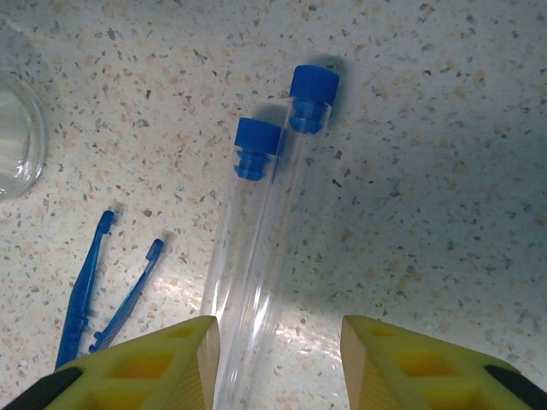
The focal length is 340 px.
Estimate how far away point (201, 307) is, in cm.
13.7
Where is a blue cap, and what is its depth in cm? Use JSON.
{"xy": [314, 83], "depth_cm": 10.9}
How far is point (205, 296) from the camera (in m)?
0.136
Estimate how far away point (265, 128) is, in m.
0.115
